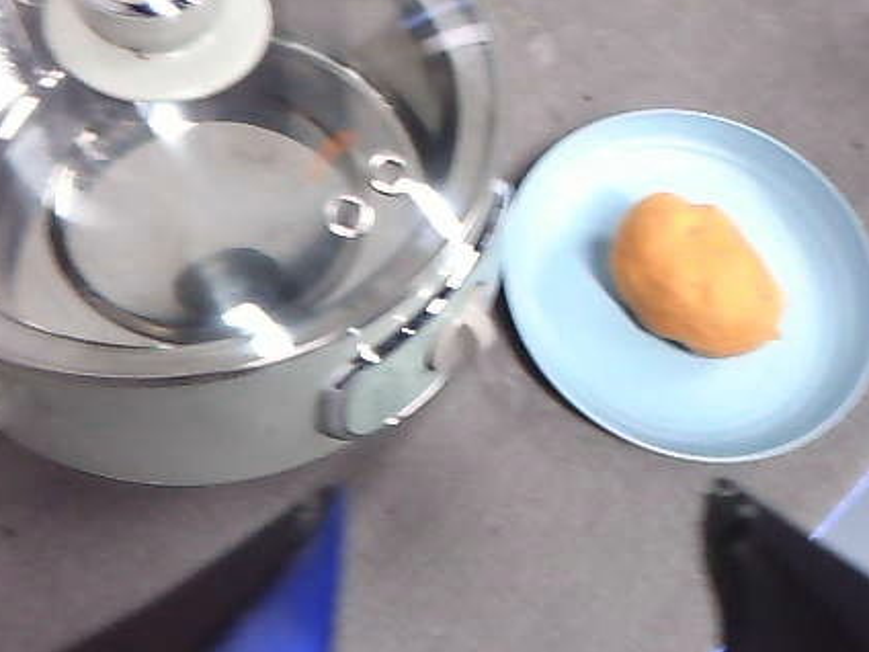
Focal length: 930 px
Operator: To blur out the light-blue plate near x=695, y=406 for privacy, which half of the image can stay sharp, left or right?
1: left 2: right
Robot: 1: left
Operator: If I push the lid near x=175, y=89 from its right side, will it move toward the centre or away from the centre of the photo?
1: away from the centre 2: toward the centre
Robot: 1: away from the centre
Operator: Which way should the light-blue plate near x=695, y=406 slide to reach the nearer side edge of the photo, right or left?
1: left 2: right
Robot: 2: right
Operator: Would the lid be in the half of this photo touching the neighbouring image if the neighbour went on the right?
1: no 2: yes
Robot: 1: no
